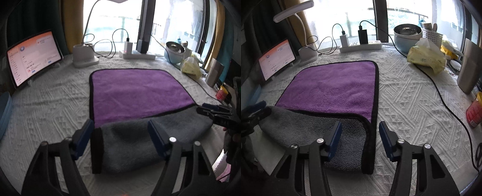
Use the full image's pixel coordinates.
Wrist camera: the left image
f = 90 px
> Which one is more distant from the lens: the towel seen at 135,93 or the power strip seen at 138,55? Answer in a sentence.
Comparing the towel seen at 135,93 with the power strip seen at 138,55, the object at greater depth is the power strip.
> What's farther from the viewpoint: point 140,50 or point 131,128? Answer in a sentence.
Of point 140,50 and point 131,128, the more remote from the camera is point 140,50.
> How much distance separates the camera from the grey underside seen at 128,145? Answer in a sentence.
The distance between the lens and the grey underside seen at 128,145 is 4.7 inches.
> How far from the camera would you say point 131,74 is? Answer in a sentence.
The range from the camera to point 131,74 is 11.4 inches.
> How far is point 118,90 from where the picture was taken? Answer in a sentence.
From the viewpoint of this photo, point 118,90 is 8.8 inches away.
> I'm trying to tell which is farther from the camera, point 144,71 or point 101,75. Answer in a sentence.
When point 144,71 and point 101,75 are compared by camera distance, the farther is point 144,71.
